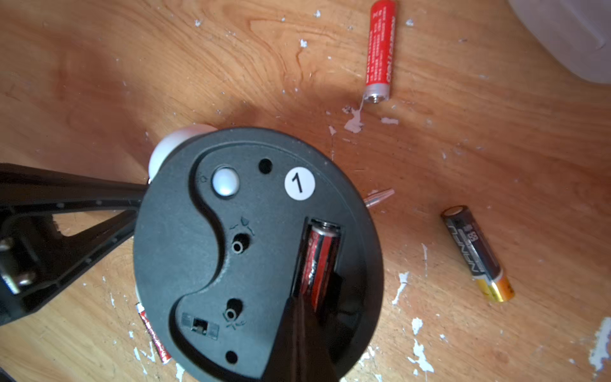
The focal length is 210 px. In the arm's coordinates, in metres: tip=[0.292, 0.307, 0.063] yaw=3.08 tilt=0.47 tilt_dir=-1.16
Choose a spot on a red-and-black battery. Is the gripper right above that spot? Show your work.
Red-and-black battery: pixel (319, 258)
Spot straight below the gripper: (316, 263)
Error right in the image ≈ 0.009 m
Error up in the image ≈ 0.023 m
Image right, in the arm's axes = (cos(yaw), sin(yaw)) = (cos(3.08), sin(3.08)) = (-0.998, 0.062)
Image up, in the arm's axes = (-sin(yaw), cos(yaw)) = (-0.062, -0.998)
Move = error right × image right + error up × image up = 0.009 × (-0.998, 0.062) + 0.023 × (-0.062, -0.998) = (-0.010, -0.022) m
New position = tip + move = (0.292, 0.307) + (-0.010, -0.022) = (0.282, 0.285) m
Length of the move = √((-0.010)² + (-0.022)²) = 0.024 m
Lined up (within 0.02 m)? 0.024 ≥ 0.02, so no
